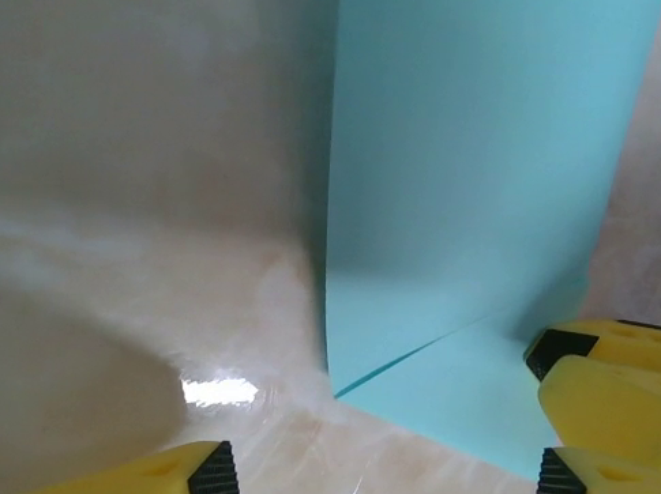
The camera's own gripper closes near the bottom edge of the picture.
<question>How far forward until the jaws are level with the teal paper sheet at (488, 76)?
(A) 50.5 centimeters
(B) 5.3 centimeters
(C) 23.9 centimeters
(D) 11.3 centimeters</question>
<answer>B</answer>
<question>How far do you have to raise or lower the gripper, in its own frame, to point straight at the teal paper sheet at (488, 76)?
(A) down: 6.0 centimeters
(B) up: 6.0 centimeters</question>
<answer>B</answer>
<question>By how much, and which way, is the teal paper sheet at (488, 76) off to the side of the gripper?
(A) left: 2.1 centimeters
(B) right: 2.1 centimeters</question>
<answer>B</answer>
